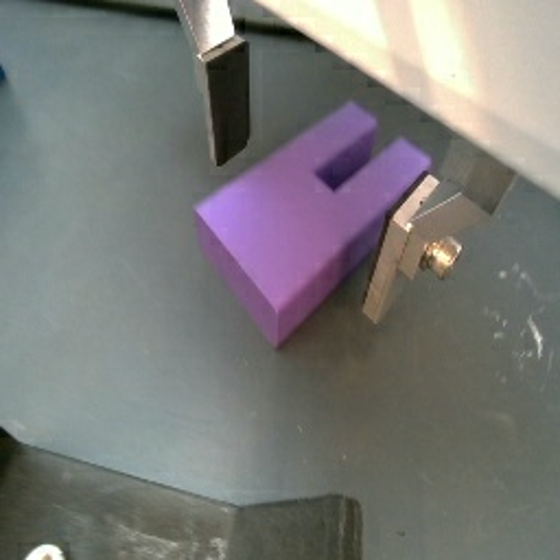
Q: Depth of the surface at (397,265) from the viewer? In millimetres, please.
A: Roughly 111 millimetres.
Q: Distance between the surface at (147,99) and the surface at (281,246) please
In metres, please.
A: Roughly 0.142 metres.
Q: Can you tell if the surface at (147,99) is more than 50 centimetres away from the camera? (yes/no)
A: No.
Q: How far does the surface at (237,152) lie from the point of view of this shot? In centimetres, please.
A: Roughly 16.3 centimetres.
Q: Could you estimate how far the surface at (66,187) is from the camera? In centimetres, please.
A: Roughly 17.5 centimetres.
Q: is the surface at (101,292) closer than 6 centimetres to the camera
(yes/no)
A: No.
